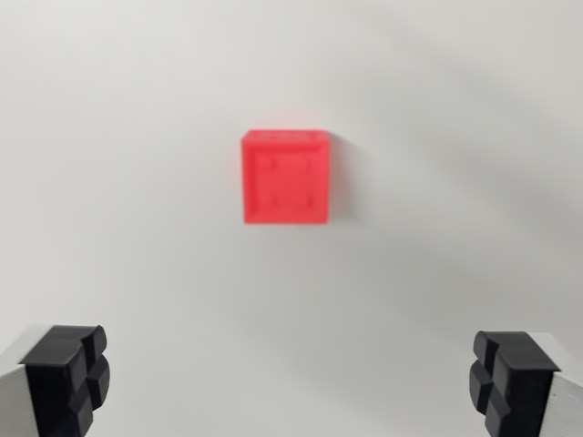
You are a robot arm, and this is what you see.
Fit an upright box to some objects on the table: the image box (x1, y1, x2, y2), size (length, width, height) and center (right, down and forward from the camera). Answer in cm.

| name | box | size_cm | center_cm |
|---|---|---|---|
| red plastic box | [241, 130, 330, 224] | [5.4, 5.2, 4.9] | [-0.3, -3.0, 30.2] |

